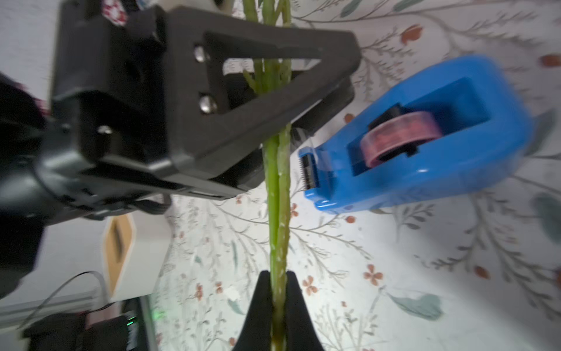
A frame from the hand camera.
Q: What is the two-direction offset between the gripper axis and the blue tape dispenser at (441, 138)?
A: Right 7.6 cm / up 6.0 cm
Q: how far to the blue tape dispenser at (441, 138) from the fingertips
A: Approx. 10.1 cm
